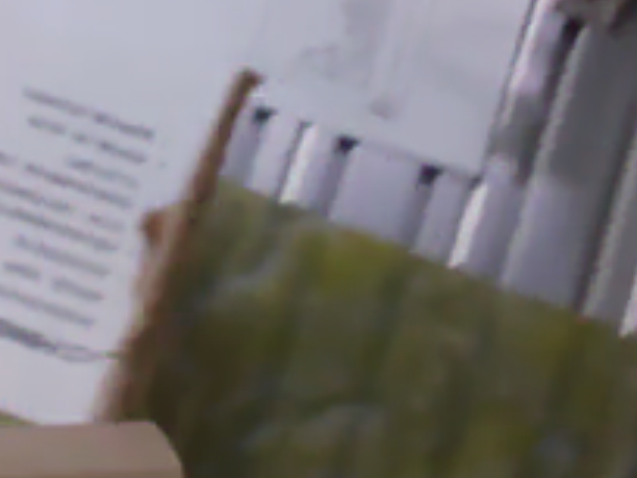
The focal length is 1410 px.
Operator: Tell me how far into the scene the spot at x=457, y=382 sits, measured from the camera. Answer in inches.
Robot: 25.5 in
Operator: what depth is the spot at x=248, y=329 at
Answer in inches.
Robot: 24.8 in
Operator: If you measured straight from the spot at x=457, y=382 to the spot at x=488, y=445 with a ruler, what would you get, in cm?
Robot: 3.0 cm
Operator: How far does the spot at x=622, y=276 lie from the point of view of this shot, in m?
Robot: 0.670 m
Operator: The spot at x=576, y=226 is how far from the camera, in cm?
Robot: 66.9 cm
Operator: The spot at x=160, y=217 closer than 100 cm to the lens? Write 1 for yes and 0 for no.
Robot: 1
